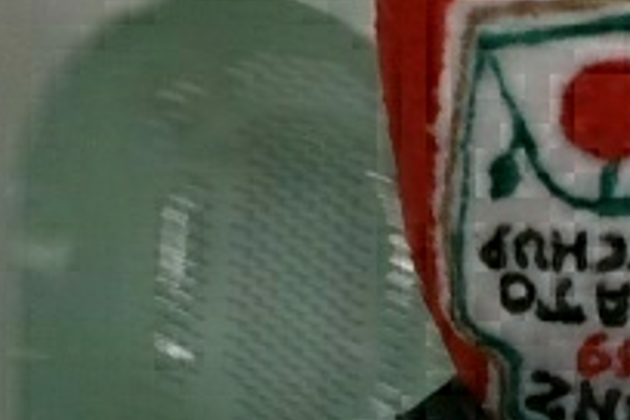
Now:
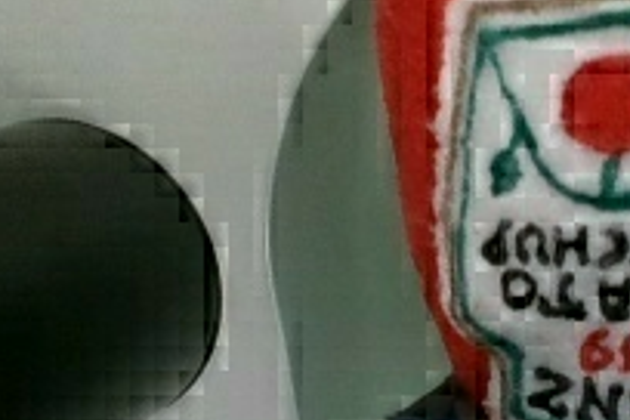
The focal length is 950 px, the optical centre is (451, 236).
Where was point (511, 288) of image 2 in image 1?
moved
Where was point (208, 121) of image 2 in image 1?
hidden
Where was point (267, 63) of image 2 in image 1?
out of view
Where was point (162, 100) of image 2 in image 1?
hidden
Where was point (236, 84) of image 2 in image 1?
hidden
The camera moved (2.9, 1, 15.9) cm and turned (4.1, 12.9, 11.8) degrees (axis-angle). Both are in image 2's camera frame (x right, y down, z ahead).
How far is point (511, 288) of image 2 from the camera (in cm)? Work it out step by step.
Same point in image 1: it moved, so can't triangulate
Depth by eye ≈ 14.6 cm
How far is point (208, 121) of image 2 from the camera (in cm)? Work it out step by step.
Same point in image 1: hidden, so can't triangulate
Depth by eye ≈ 26.2 cm
